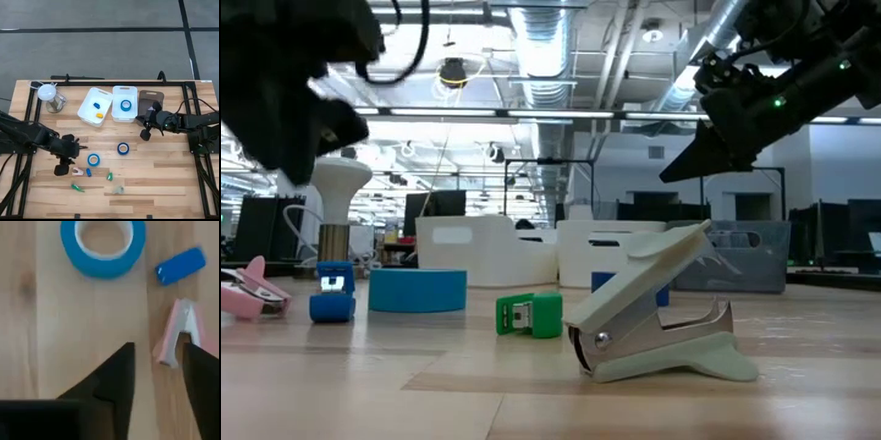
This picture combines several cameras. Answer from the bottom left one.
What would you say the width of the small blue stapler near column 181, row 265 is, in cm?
1.9 cm
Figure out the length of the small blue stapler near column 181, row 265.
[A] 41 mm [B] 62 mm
[A]
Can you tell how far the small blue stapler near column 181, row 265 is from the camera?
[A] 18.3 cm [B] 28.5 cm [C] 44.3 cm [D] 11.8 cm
[A]
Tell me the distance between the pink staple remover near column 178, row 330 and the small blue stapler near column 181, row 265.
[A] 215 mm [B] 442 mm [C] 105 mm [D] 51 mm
[D]
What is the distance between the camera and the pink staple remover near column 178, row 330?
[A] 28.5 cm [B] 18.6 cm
[B]
